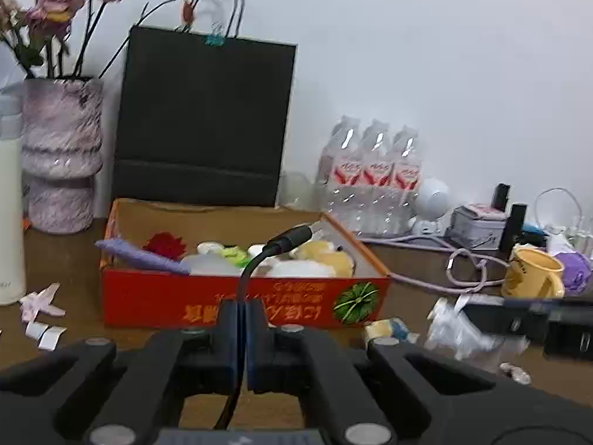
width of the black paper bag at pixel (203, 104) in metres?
roughly 0.247 m
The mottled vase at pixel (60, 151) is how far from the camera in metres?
roughly 0.599 m
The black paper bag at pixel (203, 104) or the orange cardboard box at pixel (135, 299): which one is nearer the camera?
the orange cardboard box
